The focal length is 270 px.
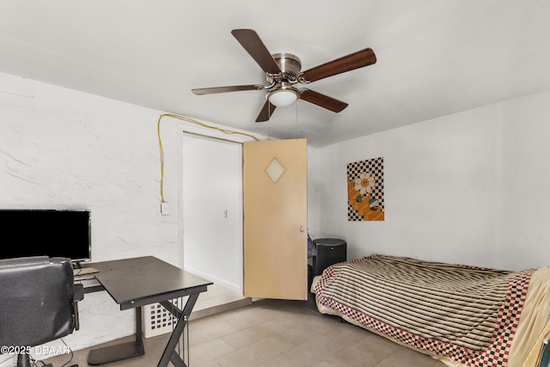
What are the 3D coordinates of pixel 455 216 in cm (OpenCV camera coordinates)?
(207, 37, 307)

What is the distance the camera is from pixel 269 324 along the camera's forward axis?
293cm

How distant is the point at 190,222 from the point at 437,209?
394 cm

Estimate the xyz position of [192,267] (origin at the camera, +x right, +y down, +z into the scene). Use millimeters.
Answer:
(-1499, 1538, 4883)

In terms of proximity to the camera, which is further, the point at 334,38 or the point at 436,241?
the point at 436,241

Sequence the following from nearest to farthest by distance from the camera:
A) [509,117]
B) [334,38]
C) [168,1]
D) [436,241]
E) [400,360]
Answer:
1. [168,1]
2. [334,38]
3. [400,360]
4. [509,117]
5. [436,241]

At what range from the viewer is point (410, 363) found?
223 centimetres

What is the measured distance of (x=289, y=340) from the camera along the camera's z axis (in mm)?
2578

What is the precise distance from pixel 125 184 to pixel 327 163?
3.03 meters

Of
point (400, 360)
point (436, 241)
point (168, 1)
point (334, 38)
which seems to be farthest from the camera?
point (436, 241)

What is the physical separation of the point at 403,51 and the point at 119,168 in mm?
2715

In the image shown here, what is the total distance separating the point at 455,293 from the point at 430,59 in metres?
1.92

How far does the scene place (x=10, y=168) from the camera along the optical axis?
2166 millimetres

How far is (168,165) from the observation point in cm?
302

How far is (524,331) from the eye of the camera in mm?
1799

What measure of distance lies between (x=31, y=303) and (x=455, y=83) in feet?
11.4

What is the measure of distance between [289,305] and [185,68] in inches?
117

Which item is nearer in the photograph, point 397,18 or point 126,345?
point 397,18

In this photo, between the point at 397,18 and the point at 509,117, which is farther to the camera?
the point at 509,117

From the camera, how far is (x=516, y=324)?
1.86 m

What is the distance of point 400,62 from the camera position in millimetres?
2053

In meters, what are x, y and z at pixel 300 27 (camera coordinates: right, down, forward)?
(0.16, -0.96, 1.65)

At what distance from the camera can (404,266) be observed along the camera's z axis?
3.15 meters
